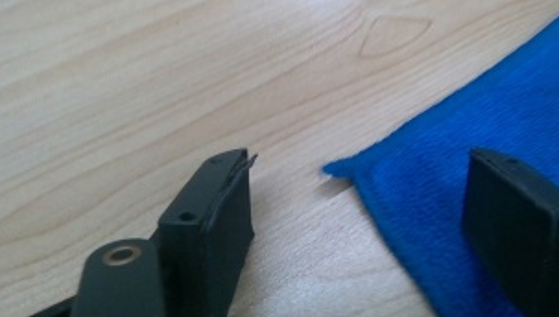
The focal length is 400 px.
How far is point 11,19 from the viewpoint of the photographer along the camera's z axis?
149 mm

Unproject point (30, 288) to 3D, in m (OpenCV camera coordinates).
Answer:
(-0.062, 0.033, 0.106)

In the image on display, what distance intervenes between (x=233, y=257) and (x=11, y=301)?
0.211ft

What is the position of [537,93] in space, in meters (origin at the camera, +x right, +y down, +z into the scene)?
(0.083, -0.021, 0.121)

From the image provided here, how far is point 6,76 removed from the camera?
0.138 meters

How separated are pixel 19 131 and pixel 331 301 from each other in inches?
4.13

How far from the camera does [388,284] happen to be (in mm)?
100

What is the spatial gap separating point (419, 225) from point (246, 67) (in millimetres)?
74

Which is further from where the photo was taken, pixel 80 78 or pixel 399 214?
pixel 80 78

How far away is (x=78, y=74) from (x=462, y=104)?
0.124m

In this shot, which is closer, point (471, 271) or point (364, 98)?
point (471, 271)

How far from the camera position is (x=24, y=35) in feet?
0.477

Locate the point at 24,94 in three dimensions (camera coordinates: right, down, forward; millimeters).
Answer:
(-80, -20, 134)

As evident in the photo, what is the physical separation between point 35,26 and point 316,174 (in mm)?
113

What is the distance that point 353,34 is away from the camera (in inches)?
5.44

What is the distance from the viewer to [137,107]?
12.9 centimetres

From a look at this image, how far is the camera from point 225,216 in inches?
2.98

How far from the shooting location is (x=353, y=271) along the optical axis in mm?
102

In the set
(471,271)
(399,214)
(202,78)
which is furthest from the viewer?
(202,78)

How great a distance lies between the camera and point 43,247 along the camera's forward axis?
0.111 metres

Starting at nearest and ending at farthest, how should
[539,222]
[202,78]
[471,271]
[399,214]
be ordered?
[539,222] → [471,271] → [399,214] → [202,78]

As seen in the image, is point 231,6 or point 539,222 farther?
point 231,6

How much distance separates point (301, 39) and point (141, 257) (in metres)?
0.096
